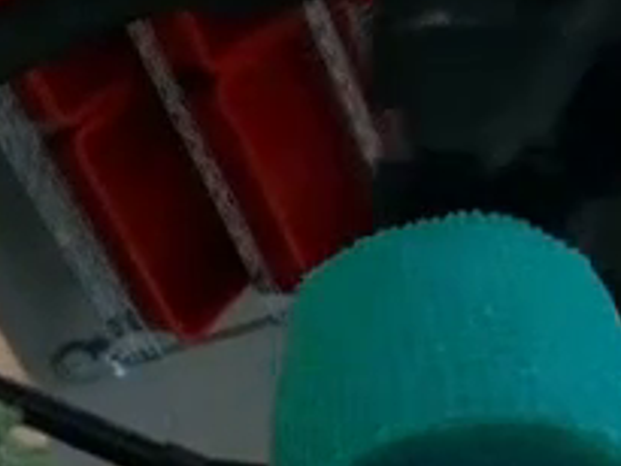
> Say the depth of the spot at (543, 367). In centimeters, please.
10.1 centimeters
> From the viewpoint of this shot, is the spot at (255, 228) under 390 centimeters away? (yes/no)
Yes
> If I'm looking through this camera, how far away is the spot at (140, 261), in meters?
2.166 meters
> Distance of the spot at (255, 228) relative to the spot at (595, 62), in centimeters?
190.9 centimeters
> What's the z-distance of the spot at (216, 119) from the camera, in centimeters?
199.8 centimeters
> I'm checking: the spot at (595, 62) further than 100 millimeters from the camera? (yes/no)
Yes
